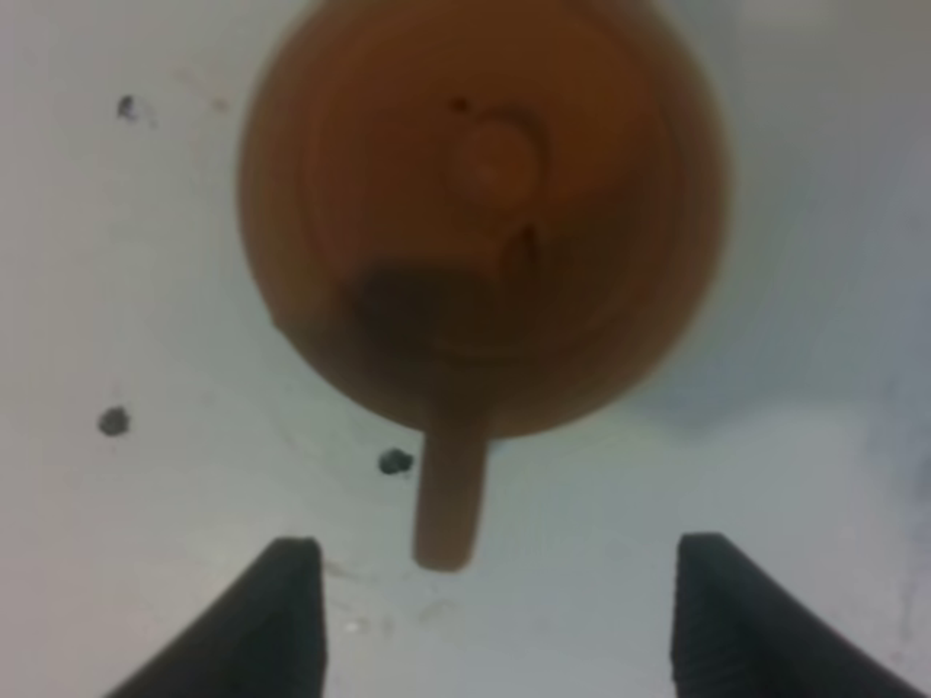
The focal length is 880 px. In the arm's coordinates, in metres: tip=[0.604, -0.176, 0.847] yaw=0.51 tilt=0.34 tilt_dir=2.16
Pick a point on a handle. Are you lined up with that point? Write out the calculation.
Handle: pixel (447, 500)
Going straight down, the gripper lands at: (476, 454)
Gap right in the image ≈ -0.006 m
Gap up in the image ≈ -0.010 m
Image right, in the arm's axes = (cos(yaw), sin(yaw)) = (cos(0.51), sin(0.51)) = (0.873, 0.488)
Image up, in the arm's axes = (-sin(yaw), cos(yaw)) = (-0.488, 0.873)
Move = gap right × image right + gap up × image up = -0.006 × (0.873, 0.488) + (-0.010) × (-0.488, 0.873) = (0.000, -0.012) m
New position = tip + move = (0.604, -0.176) + (0.000, -0.012) = (0.604, -0.188) m
Distance to move = √(0.000² + (-0.012)²) = 0.012 m
Lined up (within 0.02 m)? 0.012 < 0.02, so yes
